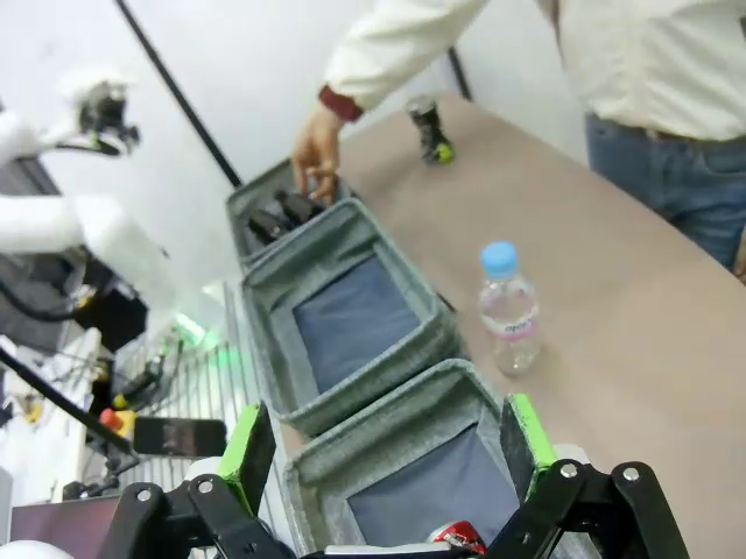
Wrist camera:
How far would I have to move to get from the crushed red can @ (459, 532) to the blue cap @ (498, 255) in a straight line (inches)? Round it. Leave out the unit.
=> 10
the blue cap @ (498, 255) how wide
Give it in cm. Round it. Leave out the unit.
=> 3
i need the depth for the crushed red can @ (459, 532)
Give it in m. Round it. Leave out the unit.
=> 0.33
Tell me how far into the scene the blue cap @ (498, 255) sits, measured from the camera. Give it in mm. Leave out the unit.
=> 348
